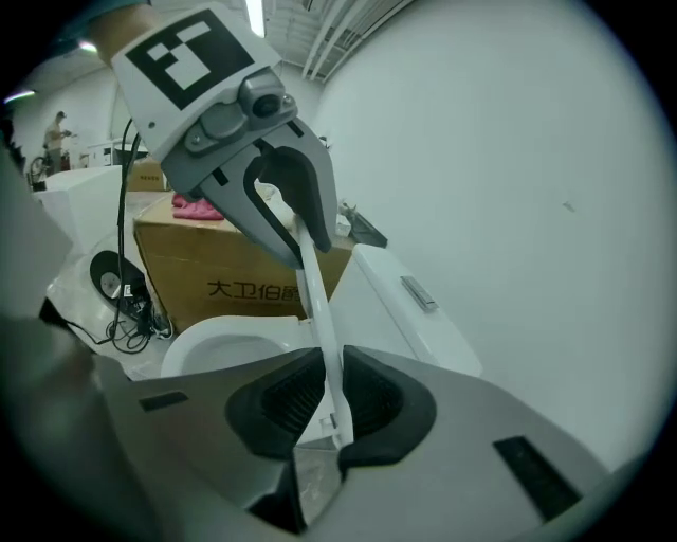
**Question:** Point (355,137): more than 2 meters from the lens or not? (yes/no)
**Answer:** no

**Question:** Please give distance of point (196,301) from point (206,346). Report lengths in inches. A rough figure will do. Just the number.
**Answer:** 9

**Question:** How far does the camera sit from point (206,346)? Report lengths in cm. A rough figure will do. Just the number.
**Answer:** 34

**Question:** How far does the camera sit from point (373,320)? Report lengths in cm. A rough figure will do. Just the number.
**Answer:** 32

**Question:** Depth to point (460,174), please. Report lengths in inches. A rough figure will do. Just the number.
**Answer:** 14

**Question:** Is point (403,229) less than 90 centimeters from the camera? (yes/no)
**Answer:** yes

